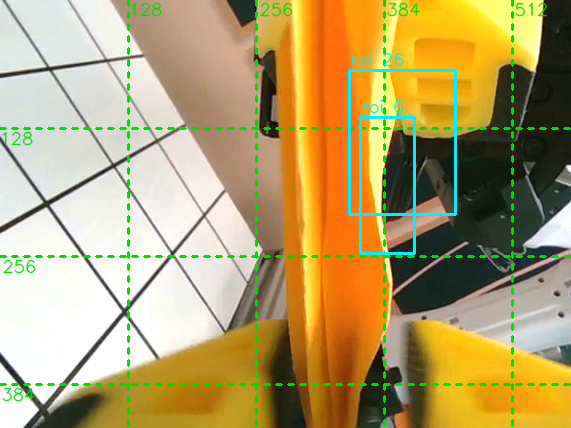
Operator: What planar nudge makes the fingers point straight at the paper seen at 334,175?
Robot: Left: 0.1 inches, up: 1.8 inches.
